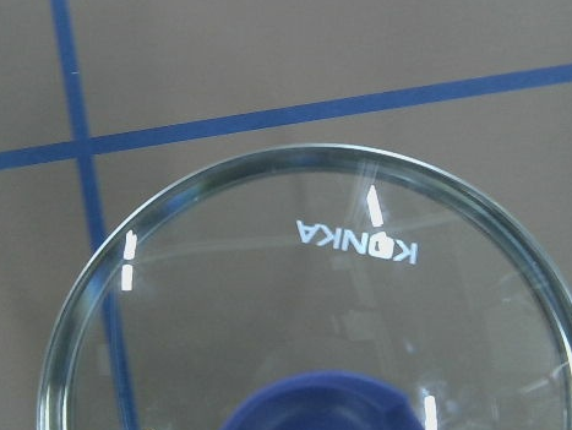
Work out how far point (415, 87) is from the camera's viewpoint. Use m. It's about 0.318 m away.
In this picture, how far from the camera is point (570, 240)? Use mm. About 318 mm.
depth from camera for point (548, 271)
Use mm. Maybe 209 mm.
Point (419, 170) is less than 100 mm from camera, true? No.
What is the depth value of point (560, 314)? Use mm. It's roughly 211 mm from the lens.
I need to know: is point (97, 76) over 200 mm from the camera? Yes.
